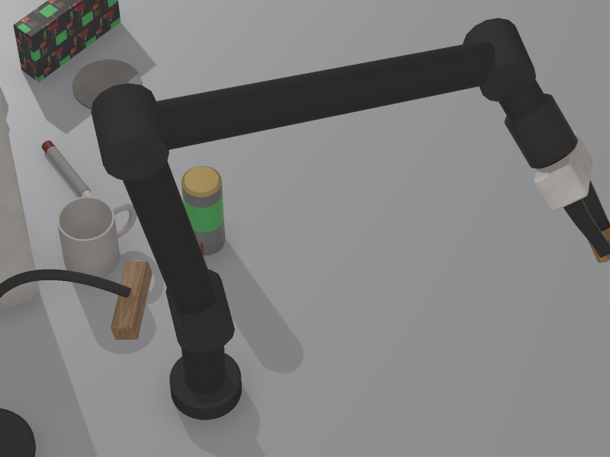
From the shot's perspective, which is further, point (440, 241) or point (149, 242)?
point (440, 241)

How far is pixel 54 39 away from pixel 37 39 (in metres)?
0.037

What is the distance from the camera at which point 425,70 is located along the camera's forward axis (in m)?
2.046

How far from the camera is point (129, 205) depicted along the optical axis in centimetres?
236.1

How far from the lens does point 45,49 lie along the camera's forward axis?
2563 mm

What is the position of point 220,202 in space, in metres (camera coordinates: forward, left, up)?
(2.326, 0.111, 0.035)

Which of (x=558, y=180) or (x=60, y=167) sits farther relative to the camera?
(x=60, y=167)

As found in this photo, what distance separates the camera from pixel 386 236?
241.7 centimetres

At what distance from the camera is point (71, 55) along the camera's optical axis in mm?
2620

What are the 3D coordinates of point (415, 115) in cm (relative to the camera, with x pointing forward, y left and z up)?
(255.6, -16.0, 16.4)

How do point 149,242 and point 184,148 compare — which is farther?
point 184,148

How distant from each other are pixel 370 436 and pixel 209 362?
23.0cm

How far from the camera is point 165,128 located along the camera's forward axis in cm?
184.0

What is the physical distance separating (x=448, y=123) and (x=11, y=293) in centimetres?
67.9

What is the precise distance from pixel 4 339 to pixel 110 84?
0.466 m

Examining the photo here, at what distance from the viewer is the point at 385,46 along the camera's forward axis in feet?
8.667

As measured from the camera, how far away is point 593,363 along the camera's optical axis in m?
2.287
